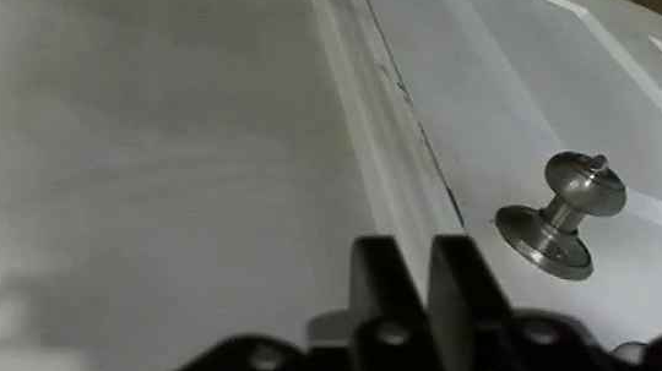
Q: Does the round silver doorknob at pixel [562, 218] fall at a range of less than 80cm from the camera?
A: Yes
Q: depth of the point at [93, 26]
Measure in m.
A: 0.553m
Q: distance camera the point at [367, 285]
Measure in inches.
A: 6.1in
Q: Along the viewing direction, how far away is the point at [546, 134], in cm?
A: 78.3cm
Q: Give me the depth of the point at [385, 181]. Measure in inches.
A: 20.6in
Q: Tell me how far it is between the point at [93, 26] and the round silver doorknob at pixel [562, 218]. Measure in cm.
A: 31.5cm
